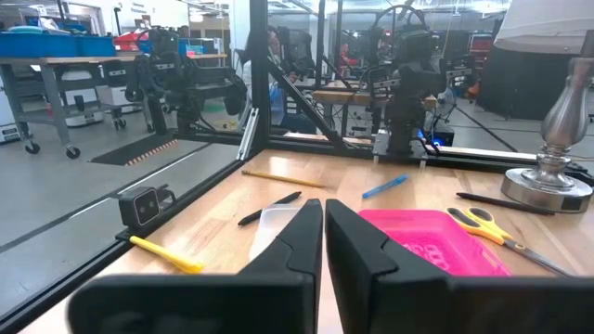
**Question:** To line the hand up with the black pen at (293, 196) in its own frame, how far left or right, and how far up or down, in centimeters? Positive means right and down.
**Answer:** (-1.6, 18.4)

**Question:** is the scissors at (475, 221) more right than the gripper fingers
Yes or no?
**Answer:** Yes.

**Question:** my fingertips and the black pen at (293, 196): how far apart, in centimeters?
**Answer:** 43.0

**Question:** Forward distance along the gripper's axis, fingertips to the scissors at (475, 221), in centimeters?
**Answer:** 30.1

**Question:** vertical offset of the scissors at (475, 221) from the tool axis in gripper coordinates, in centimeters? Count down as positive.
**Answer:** 18.3

